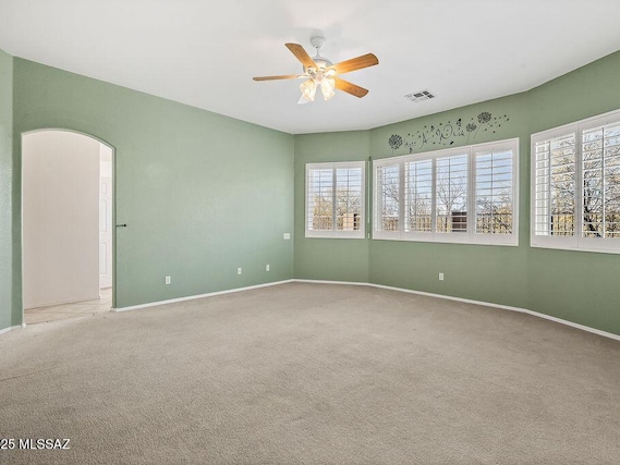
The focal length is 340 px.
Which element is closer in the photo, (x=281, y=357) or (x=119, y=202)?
(x=281, y=357)

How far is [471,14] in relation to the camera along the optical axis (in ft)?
9.46

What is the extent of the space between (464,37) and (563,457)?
3446 mm

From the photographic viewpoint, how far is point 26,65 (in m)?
3.96

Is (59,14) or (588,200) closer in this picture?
(59,14)

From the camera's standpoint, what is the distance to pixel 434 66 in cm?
388

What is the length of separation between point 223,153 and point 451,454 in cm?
530

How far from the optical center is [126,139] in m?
4.74

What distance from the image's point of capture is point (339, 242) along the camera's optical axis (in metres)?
6.69

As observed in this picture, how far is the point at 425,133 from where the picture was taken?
571 centimetres

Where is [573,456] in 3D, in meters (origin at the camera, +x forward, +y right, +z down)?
(1.70, 1.37, 1.16)

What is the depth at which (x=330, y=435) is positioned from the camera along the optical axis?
192 centimetres

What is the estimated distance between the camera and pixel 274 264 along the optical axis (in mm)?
6681

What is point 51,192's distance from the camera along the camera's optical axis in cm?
510

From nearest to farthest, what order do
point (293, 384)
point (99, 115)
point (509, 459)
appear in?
point (509, 459), point (293, 384), point (99, 115)

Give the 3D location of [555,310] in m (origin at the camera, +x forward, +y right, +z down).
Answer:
(4.18, 3.13, 1.00)

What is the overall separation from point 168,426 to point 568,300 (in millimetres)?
4473

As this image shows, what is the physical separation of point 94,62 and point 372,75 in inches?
128

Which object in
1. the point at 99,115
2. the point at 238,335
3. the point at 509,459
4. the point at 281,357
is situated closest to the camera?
the point at 509,459

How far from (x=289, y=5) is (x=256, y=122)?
138 inches

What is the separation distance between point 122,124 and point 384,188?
4319 millimetres

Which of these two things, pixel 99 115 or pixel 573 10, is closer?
pixel 573 10

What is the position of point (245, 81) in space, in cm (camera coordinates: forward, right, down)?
(437, -82, -195)
